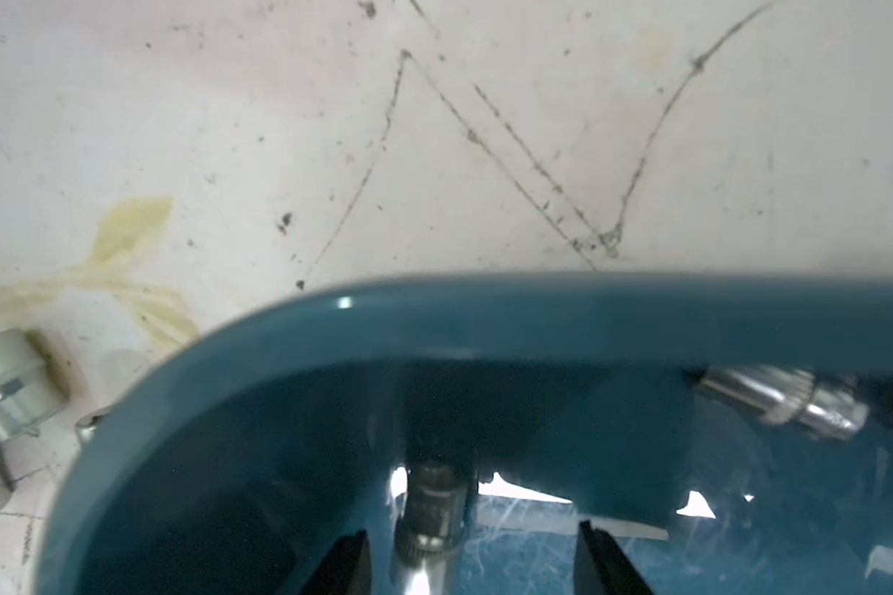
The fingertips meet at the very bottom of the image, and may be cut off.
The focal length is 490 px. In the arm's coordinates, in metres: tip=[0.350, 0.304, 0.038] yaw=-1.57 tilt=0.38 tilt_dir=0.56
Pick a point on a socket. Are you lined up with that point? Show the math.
Socket: at (429, 536)
Spot straight below the gripper: (484, 509)
Error right in the image ≈ -0.012 m
Error up in the image ≈ -0.006 m
Image right, in the arm's axes = (cos(yaw), sin(yaw)) = (cos(-1.57), sin(-1.57)) = (0.001, -1.000)
Image up, in the arm's axes = (-sin(yaw), cos(yaw)) = (1.000, 0.001)
Move = error right × image right + error up × image up = -0.012 × (0.001, -1.000) + (-0.006) × (1.000, 0.001) = (-0.006, 0.012) m
Goal = tip + move = (0.350, 0.304) + (-0.006, 0.012) = (0.344, 0.316) m
Length of the move = √((-0.006)² + 0.012²) = 0.013 m
Lined up (within 0.02 m)? 0.013 < 0.02, so yes
